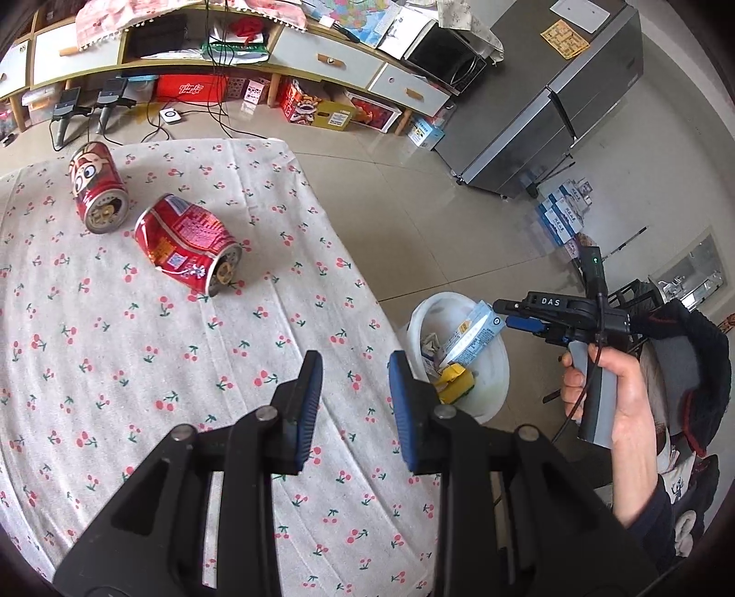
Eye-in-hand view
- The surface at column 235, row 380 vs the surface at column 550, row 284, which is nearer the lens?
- the surface at column 235, row 380
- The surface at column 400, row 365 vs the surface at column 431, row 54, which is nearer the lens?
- the surface at column 400, row 365
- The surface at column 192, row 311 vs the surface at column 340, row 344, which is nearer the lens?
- the surface at column 192, row 311
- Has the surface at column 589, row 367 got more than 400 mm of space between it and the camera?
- no
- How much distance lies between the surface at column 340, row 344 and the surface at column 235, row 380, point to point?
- 99 mm
